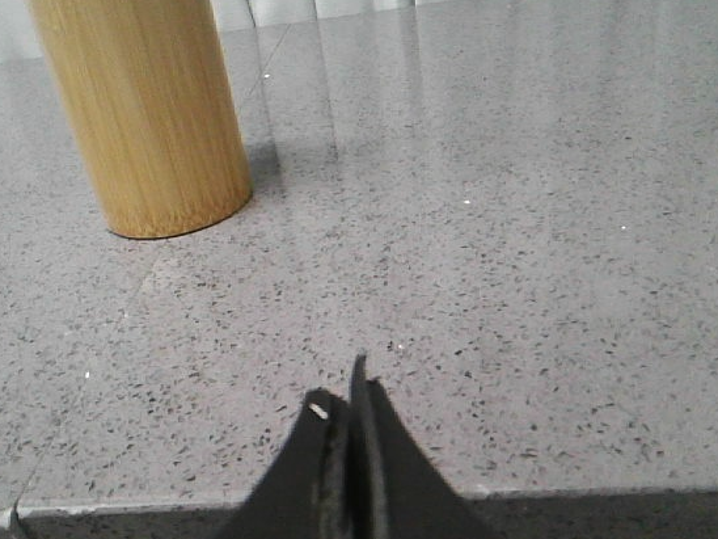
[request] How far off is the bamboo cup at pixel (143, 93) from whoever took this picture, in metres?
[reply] 0.283 metres
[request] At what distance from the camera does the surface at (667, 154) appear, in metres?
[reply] 0.327 metres
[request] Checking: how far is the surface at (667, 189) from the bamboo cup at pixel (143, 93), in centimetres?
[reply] 23.8 centimetres
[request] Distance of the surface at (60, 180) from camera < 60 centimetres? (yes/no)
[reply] yes
